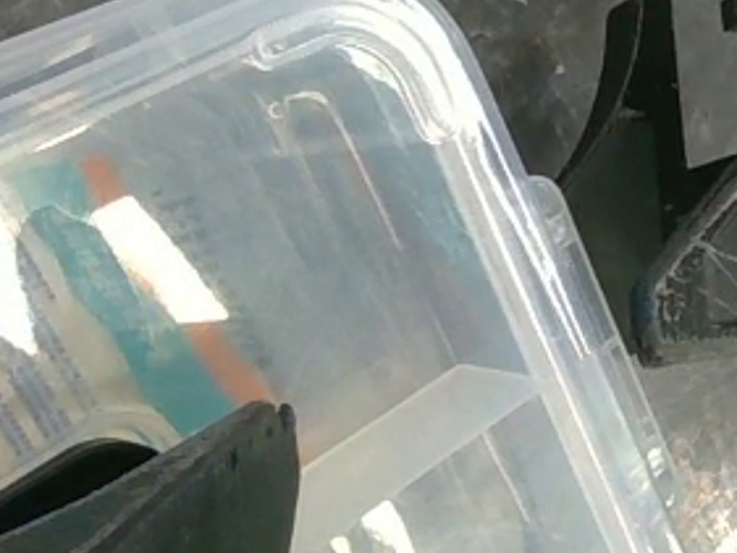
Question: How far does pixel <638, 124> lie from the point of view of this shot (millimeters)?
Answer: ~294mm

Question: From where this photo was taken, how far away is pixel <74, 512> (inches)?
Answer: ~4.4in

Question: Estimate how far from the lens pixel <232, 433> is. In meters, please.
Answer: ~0.135m

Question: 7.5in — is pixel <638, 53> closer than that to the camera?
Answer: No

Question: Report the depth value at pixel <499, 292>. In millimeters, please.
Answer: ~184mm

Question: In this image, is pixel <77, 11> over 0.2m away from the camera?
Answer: Yes

